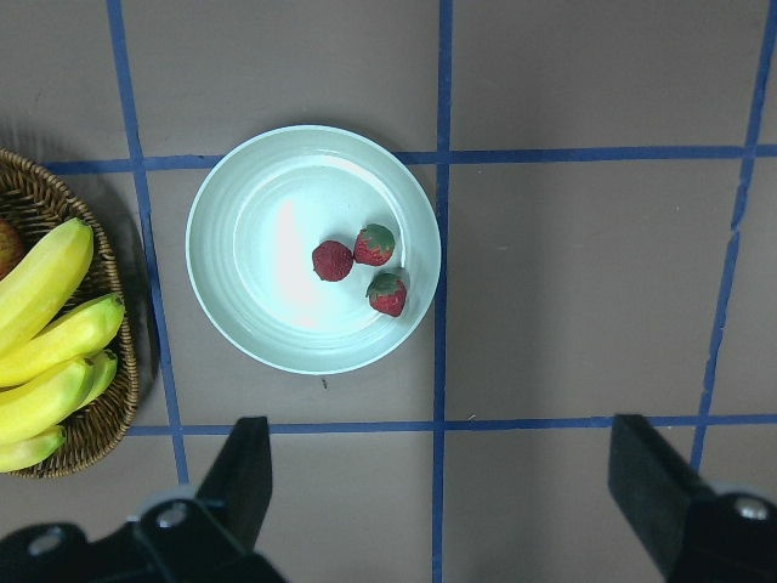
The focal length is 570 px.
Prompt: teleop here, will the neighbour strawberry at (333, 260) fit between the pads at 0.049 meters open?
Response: yep

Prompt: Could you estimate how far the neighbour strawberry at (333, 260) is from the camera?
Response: 0.432 meters

